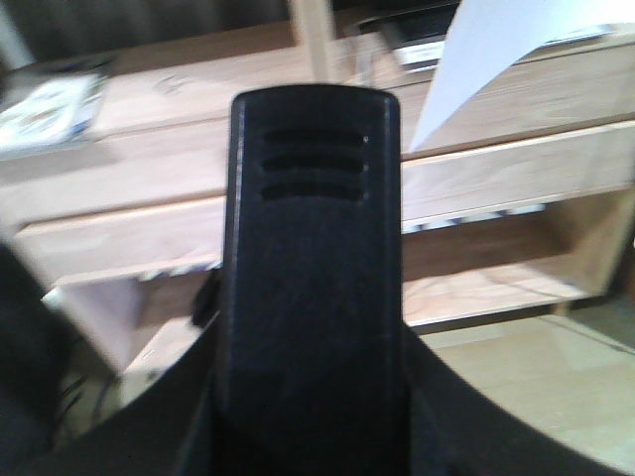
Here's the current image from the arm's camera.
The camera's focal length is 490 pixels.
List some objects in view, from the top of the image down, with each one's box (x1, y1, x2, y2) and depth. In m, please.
wooden shelf unit: [0, 19, 635, 371], 0.833 m
black chair: [0, 243, 71, 474], 1.184 m

